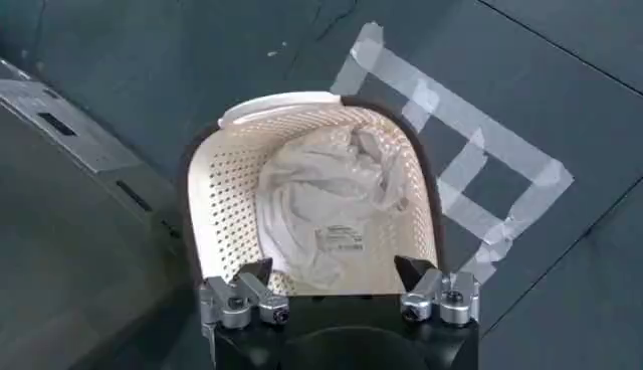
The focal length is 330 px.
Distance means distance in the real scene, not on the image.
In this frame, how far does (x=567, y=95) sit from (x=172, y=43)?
0.576 meters

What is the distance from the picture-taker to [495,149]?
0.428m

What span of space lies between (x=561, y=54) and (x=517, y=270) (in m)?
0.279

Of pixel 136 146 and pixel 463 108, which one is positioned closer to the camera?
pixel 463 108

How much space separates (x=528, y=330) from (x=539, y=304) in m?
0.042

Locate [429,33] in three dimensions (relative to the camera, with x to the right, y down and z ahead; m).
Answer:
(0.143, -0.197, 0.428)

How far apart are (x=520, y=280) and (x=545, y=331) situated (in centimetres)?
7.7

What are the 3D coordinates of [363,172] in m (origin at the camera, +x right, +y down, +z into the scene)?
(0.056, -0.016, 0.421)

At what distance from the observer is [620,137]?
39.4 cm

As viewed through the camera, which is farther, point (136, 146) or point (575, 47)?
point (136, 146)

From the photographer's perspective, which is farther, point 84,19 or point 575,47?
point 84,19

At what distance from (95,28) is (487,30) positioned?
627 millimetres

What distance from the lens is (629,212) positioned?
0.400 m

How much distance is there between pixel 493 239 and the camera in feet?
1.466

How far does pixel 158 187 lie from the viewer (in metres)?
0.573

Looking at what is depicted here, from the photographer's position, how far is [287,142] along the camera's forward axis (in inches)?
17.03

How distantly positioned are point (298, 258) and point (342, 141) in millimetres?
181

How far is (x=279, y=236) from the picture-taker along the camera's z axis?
1.528 ft

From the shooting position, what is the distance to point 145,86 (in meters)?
0.572

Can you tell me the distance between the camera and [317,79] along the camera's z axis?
48.0 centimetres

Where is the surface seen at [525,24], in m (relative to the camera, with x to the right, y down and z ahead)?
(0.250, -0.194, 0.397)
